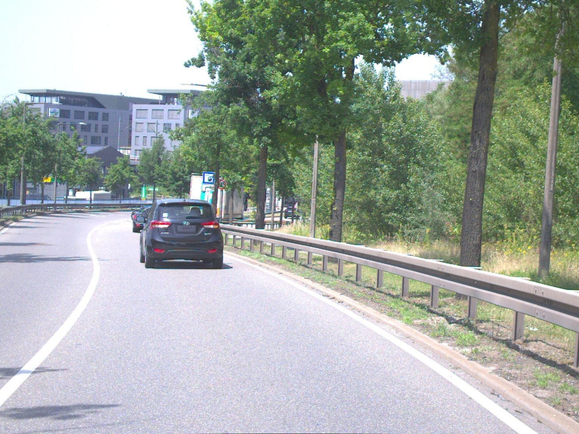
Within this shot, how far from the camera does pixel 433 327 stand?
14239 millimetres

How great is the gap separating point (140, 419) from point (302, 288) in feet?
42.8

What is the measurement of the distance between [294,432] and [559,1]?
10.2 m

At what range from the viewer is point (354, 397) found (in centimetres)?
961

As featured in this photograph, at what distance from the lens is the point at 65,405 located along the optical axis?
9175 mm

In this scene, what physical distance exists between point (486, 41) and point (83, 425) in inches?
405

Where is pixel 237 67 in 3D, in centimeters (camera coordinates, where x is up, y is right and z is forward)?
(475, -166, 3962)

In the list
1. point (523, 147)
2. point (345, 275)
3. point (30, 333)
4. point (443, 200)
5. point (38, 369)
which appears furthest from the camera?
point (443, 200)

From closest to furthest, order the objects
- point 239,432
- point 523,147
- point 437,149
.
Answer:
point 239,432
point 523,147
point 437,149

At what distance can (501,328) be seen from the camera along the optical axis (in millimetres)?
14240

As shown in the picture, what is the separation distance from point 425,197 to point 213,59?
9570 millimetres

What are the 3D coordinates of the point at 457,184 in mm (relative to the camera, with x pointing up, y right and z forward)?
(1146, 6066, 44732)

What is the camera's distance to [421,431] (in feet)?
27.3

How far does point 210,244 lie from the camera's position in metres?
27.2

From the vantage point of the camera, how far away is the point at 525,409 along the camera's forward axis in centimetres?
895

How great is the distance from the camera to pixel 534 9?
1869cm

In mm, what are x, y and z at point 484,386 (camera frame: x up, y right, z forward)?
(-1406, 1621, 10354)

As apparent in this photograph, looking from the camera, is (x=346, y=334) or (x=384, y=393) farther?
(x=346, y=334)

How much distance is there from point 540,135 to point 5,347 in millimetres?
29083

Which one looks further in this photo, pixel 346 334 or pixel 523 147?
pixel 523 147

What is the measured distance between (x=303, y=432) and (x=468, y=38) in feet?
33.4

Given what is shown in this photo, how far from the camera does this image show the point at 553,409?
8822 mm

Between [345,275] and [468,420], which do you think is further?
[345,275]
